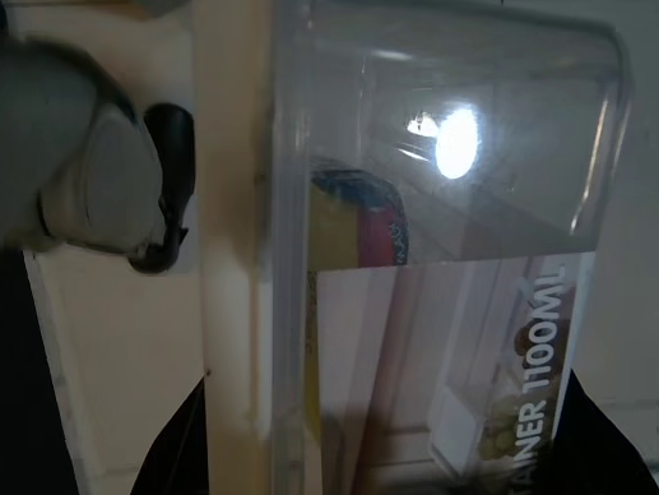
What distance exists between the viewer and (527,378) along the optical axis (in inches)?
2.72

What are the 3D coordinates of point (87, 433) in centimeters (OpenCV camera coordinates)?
(-32.0, 24.5, 67.7)

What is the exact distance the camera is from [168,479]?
71 millimetres

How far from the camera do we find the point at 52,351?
651mm

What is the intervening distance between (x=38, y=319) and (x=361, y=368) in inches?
26.65

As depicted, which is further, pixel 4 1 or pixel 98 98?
pixel 4 1

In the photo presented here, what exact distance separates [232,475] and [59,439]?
737mm

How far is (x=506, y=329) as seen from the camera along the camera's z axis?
0.068m

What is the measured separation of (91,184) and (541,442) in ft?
0.839

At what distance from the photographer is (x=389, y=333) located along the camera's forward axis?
68 millimetres

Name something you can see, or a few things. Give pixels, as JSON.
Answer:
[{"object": "clear container", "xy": [434, 271]}]

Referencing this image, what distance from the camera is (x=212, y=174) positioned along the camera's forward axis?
64 mm

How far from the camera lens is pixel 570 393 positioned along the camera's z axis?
0.078 meters

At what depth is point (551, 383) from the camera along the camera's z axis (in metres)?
0.069

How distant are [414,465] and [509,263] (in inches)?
1.23

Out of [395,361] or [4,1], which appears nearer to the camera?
[395,361]

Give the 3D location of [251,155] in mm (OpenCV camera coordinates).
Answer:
(-10, -11, 64)

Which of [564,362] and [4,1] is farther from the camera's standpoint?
[4,1]
